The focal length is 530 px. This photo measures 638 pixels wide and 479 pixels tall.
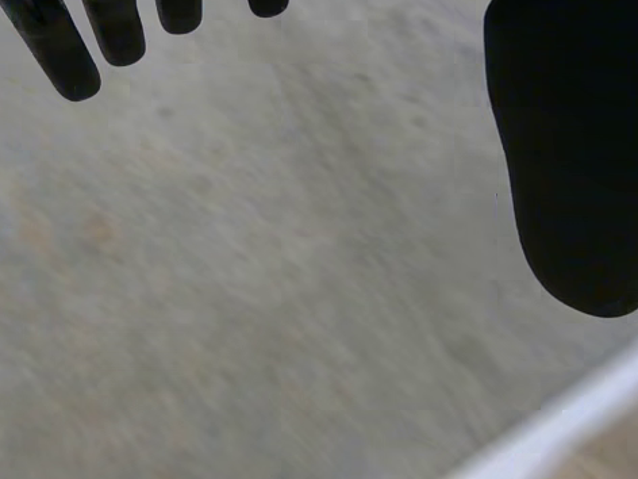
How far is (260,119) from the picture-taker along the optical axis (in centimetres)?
55.5

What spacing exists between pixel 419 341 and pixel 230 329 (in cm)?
20.4

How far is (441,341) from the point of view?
1.935ft

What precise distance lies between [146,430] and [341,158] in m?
0.341

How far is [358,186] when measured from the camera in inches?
22.72

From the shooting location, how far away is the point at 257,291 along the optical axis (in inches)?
21.55

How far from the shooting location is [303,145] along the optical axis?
56.5 cm

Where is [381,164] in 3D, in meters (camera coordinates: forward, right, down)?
(0.584, 0.068, -0.082)

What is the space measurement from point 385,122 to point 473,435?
13.92 inches

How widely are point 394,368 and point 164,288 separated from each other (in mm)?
255

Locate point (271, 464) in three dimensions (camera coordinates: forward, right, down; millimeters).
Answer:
(542, -49, 228)

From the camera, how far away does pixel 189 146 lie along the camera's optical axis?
53.7cm

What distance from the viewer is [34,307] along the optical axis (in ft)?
1.633

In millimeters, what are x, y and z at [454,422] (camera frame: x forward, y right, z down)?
(589, 146, 197)

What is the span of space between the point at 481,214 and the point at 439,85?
0.153 metres

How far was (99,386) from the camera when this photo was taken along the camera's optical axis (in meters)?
0.508

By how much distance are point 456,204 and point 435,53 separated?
17.4cm

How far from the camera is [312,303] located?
1.836ft
